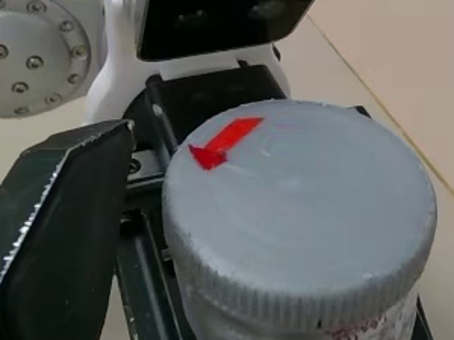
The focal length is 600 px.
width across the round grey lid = 4.3 cm
